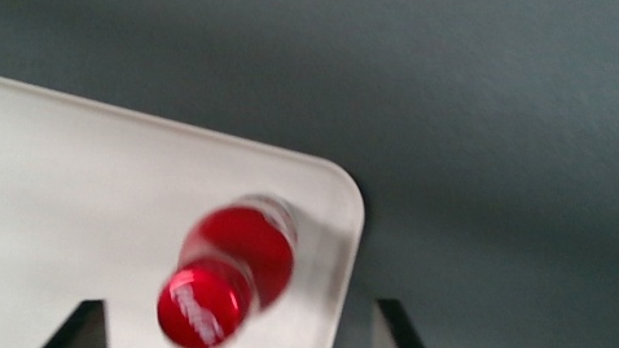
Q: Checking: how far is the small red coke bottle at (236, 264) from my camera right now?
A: about 0.178 metres
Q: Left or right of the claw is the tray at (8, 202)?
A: left
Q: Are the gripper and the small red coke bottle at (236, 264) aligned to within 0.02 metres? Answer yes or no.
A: yes
